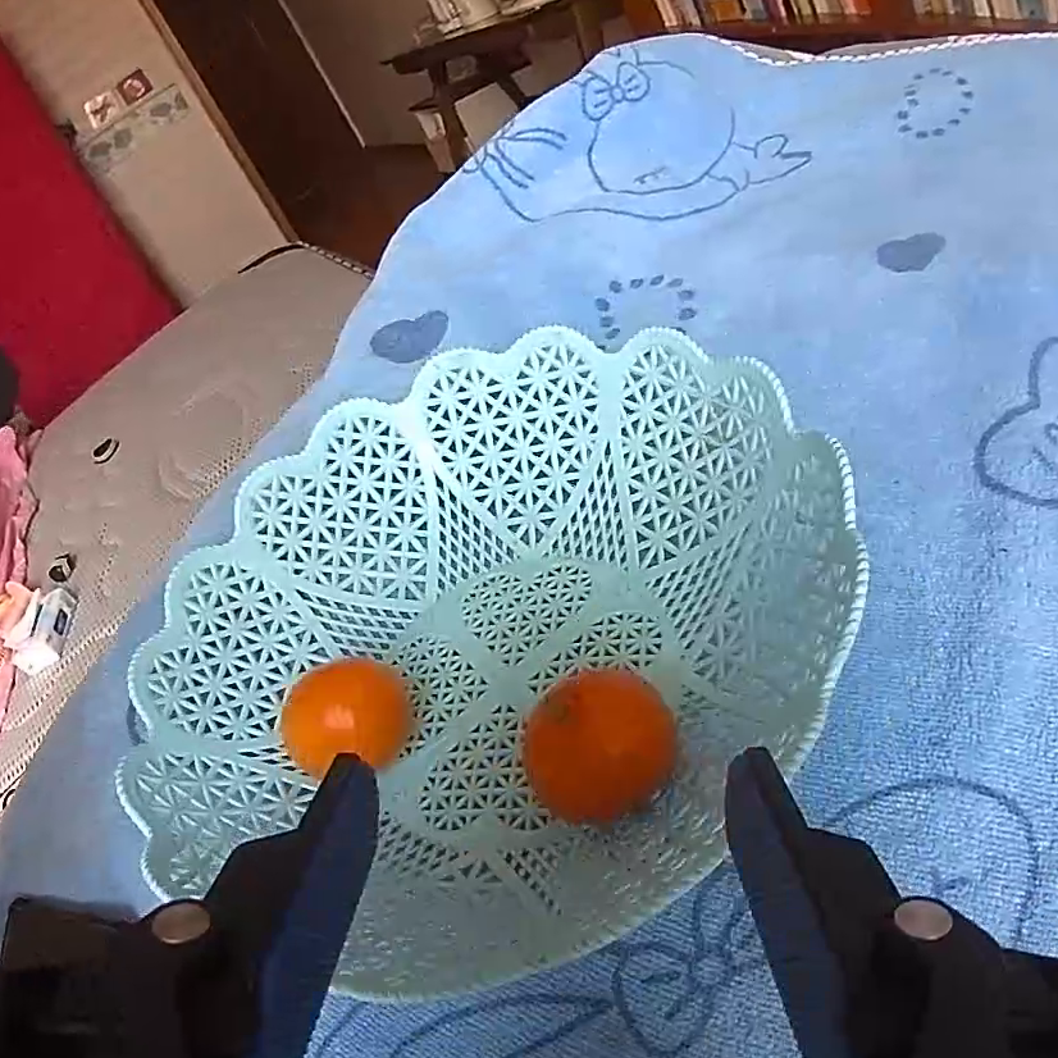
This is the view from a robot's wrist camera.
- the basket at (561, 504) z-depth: 274 millimeters
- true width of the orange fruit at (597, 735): 38 millimeters
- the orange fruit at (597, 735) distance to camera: 183 millimeters
